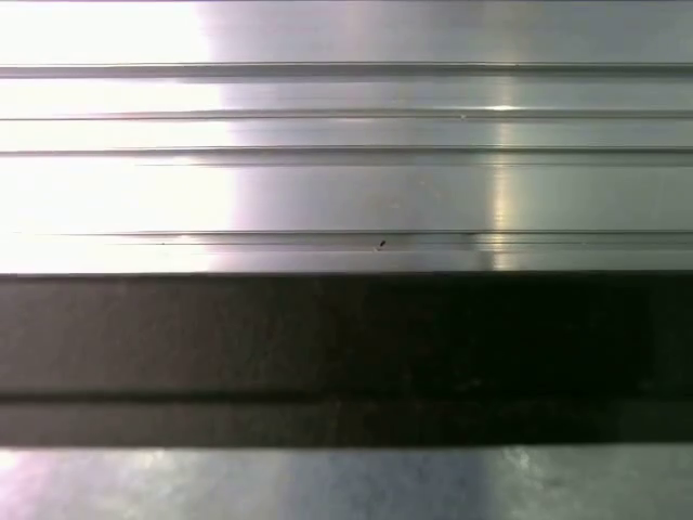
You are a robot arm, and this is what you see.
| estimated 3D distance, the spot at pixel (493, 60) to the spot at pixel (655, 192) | 9.9 centimetres |
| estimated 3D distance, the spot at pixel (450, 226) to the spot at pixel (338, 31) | 10.7 centimetres |
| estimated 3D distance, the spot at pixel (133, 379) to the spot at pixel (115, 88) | 13.6 centimetres |
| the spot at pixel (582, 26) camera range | 19.9 centimetres |
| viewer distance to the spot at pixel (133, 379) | 16.9 centimetres |
